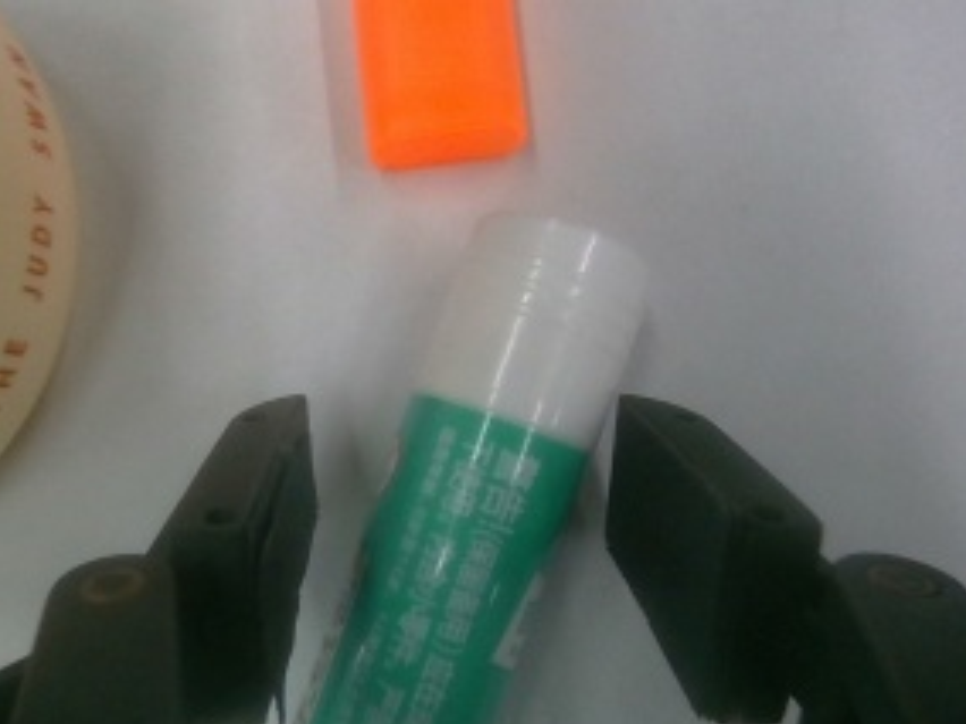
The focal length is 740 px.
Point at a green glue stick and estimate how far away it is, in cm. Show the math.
Pixel: (528, 355)
Endpoints: (377, 501), (544, 561)
Size in pixels = √((544 - 377)² + (561 - 501)²) = 177 px
Actual size ≈ 2.3 cm
Depth = focal length · actual size / size in pixels = 740 · 2.3 / 177 = 9.6 cm
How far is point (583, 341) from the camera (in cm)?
9.4
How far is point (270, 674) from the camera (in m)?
0.074
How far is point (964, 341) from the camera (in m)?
0.112
